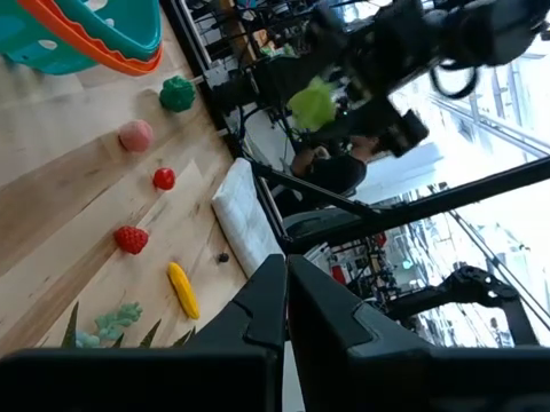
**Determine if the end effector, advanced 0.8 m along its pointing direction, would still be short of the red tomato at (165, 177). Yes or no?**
No.

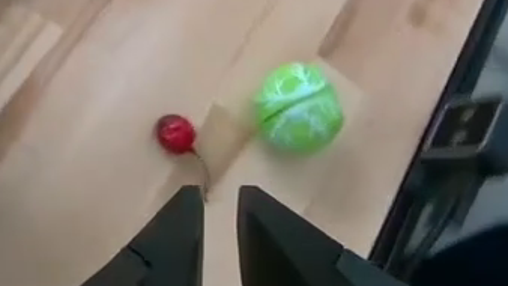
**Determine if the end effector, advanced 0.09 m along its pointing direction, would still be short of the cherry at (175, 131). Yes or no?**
Yes.

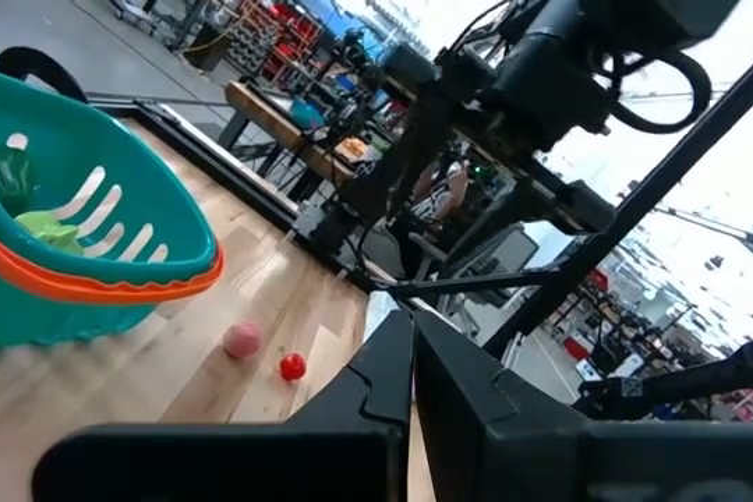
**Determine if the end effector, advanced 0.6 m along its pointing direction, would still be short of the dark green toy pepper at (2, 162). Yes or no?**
No.

